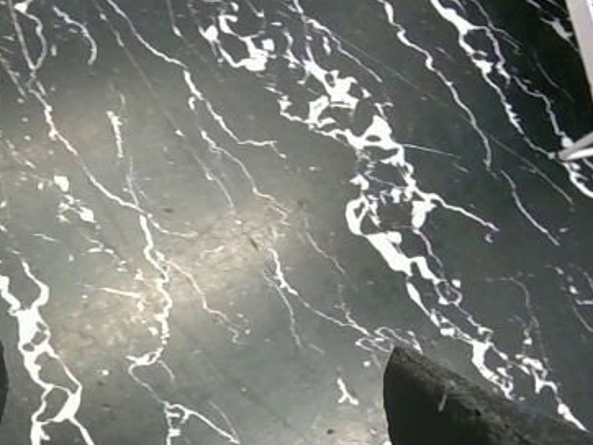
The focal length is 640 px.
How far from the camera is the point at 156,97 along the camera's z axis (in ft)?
1.17

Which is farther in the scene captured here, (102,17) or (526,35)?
(526,35)

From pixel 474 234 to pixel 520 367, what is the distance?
78 mm

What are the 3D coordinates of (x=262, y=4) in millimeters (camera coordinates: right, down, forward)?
(-21, -129, 393)

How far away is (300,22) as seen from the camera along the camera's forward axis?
397mm

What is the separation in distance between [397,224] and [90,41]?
200 mm

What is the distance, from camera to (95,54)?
35.3cm

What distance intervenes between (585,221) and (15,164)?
33.1cm

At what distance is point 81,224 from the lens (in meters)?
0.32

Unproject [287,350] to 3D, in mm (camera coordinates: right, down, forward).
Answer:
(-5, 67, 334)

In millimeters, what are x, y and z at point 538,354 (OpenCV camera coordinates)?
(134, 74, 376)

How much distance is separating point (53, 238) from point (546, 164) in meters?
0.29

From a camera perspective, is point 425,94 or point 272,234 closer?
point 272,234

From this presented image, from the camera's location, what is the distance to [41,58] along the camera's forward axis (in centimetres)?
34.3

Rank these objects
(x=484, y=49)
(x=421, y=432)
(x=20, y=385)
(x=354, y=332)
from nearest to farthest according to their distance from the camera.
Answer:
(x=421, y=432) < (x=20, y=385) < (x=354, y=332) < (x=484, y=49)

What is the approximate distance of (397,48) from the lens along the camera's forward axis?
0.41m

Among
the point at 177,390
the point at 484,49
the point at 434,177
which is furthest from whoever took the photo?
the point at 484,49

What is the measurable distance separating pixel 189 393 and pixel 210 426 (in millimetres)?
19

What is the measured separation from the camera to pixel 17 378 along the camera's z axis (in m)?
0.29

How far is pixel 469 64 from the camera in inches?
16.64

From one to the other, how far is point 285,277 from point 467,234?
112 millimetres

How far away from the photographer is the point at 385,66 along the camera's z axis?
40.5cm

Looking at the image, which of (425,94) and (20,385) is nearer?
(20,385)
